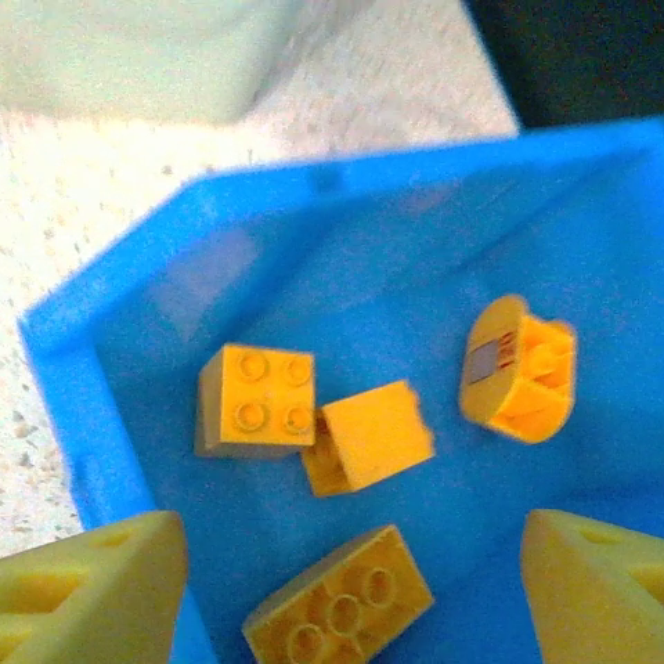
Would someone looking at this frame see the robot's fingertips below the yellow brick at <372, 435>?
Yes.
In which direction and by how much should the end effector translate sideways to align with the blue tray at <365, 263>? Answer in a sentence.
To be in line with the blue tray at <365, 263>, the fingertips should slide 0.005m right.
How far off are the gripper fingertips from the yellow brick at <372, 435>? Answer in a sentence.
The yellow brick at <372, 435> lies roughly 0.106m from the fingertips.
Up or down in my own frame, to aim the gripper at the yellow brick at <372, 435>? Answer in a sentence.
For pointing at the yellow brick at <372, 435>, the required vertical shift in the gripper frame is down.
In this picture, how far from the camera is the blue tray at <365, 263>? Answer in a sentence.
From the viewpoint of this photo, the blue tray at <365, 263> is 0.192m away.
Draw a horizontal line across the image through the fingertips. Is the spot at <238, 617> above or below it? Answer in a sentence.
In the image, the spot at <238, 617> is below the fingertips.
